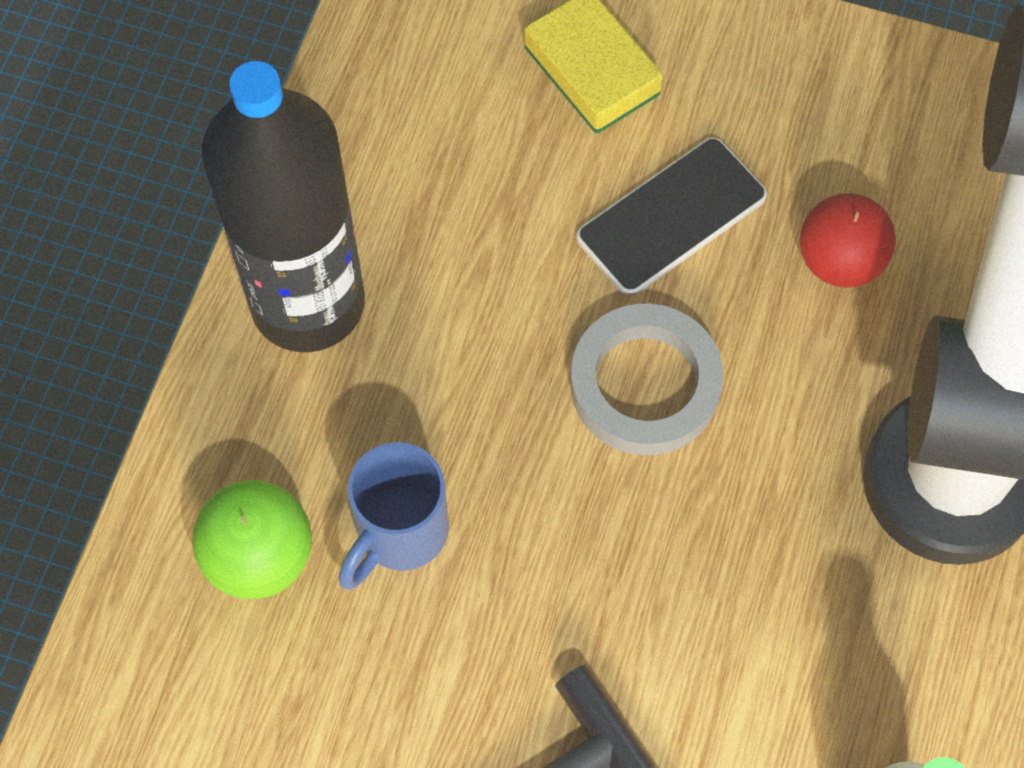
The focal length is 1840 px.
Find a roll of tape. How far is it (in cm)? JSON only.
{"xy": [658, 329], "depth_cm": 136.8}
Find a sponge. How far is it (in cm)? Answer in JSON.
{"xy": [593, 62], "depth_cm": 144.3}
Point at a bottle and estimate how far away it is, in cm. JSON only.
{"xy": [285, 211], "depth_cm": 117.4}
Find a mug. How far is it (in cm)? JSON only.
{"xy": [395, 503], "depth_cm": 133.3}
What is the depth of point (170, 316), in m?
2.355
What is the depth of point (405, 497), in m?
1.335
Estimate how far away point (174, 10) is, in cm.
253.0
